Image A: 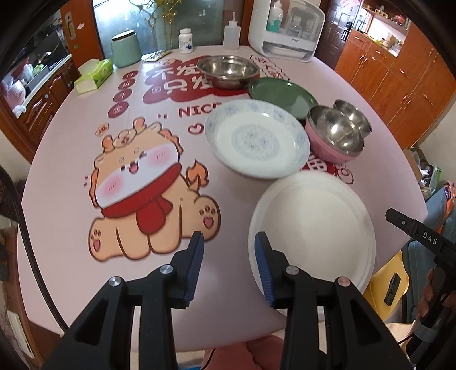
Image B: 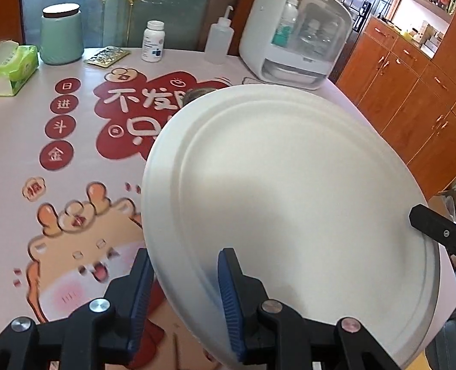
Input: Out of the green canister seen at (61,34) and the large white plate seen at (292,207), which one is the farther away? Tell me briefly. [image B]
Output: the green canister
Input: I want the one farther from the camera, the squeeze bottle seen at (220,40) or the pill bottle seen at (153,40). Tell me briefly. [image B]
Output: Looks like the squeeze bottle.
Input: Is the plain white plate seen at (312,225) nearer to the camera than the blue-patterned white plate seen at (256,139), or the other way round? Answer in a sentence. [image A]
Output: The closer one is the plain white plate.
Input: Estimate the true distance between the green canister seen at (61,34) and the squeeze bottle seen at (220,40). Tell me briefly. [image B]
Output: Straight line: 39.6 centimetres.
